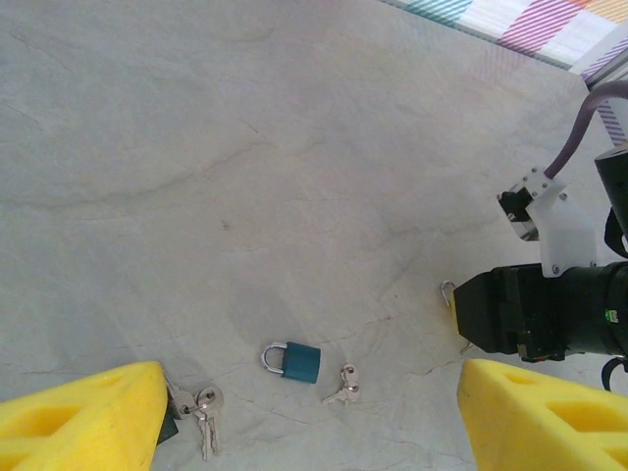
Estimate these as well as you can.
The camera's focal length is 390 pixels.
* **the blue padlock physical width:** 23 millimeters.
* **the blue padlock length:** 41 millimeters.
